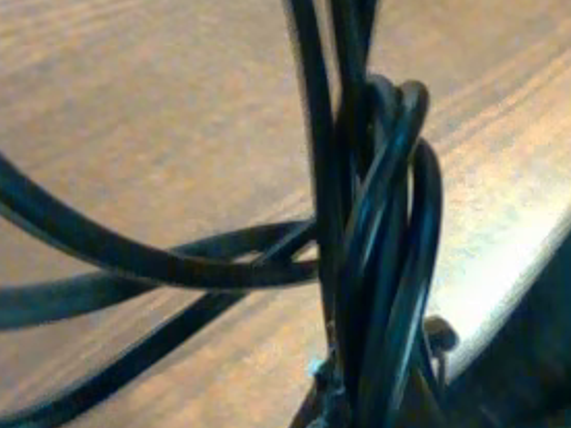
Guess how far the point at (532, 369) is from the lens. Roughly is fine. -> 0.11 metres.
At what distance from the camera does the point at (406, 50) appear? Roughly is fine. -> 0.41 metres.
What distance is the point at (129, 402) from the camera at? Roughly is fine. -> 0.31 metres.
how far is it the point at (565, 160) to the point at (129, 402)
Roughly is fine. -> 0.29 metres.
